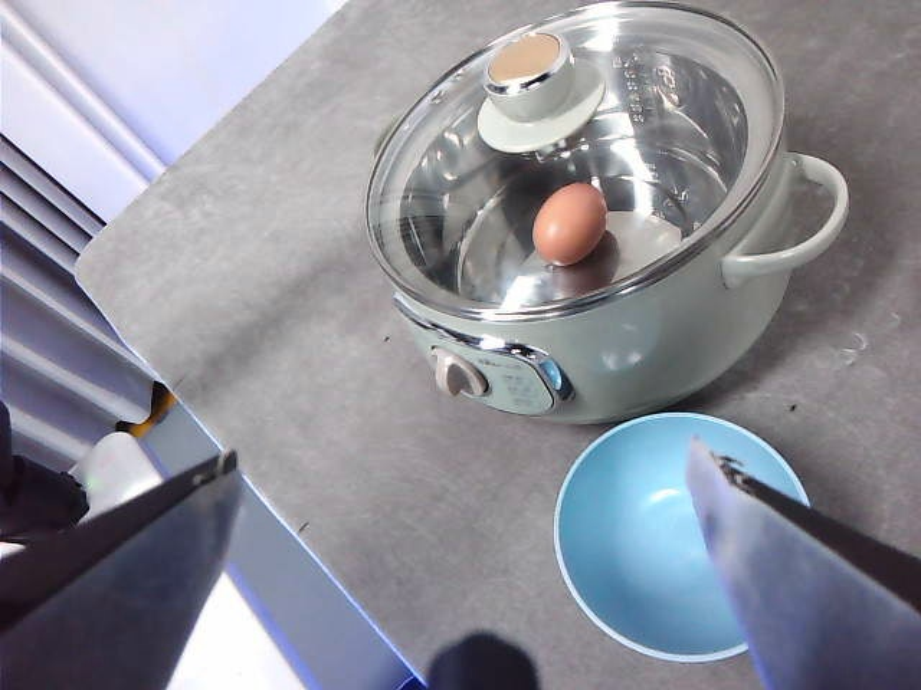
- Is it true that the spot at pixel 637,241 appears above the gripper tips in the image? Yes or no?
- yes
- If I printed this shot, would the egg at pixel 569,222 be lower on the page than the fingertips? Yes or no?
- no
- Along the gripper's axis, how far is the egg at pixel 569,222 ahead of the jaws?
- ~11.4 inches
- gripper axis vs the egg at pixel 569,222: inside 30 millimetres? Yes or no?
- no
